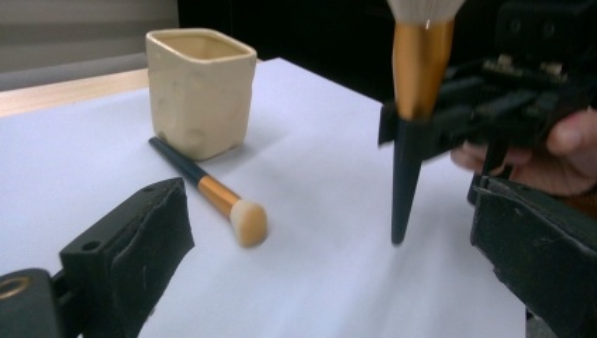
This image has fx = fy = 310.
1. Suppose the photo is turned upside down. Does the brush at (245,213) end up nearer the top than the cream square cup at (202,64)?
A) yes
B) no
A
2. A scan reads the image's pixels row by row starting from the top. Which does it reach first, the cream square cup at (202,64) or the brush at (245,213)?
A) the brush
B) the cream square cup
B
